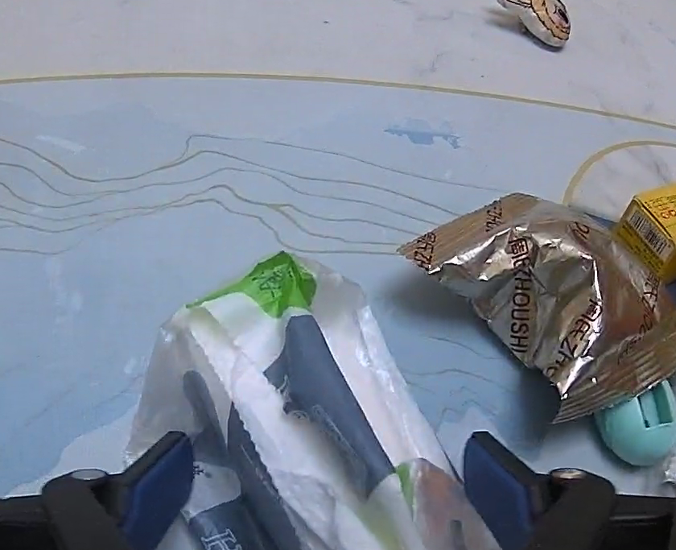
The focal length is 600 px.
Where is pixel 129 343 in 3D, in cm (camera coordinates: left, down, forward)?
(7.0, 2.2, 19.3)

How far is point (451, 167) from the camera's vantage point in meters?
0.273

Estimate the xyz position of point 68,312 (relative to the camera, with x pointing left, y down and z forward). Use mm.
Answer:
(94, 13, 196)

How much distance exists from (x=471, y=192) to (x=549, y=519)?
0.199 m

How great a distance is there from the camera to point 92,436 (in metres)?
0.170

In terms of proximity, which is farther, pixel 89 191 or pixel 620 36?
pixel 620 36

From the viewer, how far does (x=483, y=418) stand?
19.5cm

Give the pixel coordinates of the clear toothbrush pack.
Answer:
[303,432]

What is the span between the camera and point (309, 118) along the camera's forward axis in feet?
0.919

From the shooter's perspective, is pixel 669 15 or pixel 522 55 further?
pixel 669 15

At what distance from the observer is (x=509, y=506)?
0.351ft

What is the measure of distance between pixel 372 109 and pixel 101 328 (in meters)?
0.171

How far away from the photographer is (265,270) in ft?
0.510

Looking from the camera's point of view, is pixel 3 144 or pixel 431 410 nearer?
pixel 431 410

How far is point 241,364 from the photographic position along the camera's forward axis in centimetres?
13.8

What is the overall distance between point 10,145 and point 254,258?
5.20 inches

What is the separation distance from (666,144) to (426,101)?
0.521 feet

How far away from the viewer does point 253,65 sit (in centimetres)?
30.3
